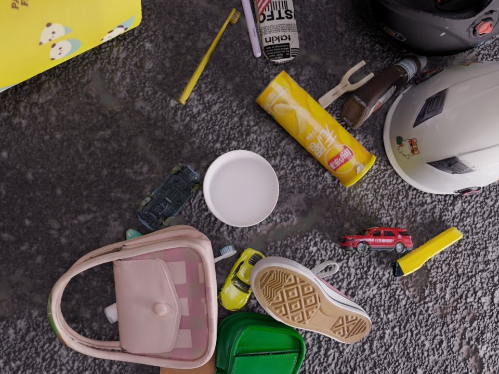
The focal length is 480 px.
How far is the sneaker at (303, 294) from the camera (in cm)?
75.4
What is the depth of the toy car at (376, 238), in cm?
80.2
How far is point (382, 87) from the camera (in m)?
0.79
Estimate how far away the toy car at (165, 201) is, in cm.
75.2
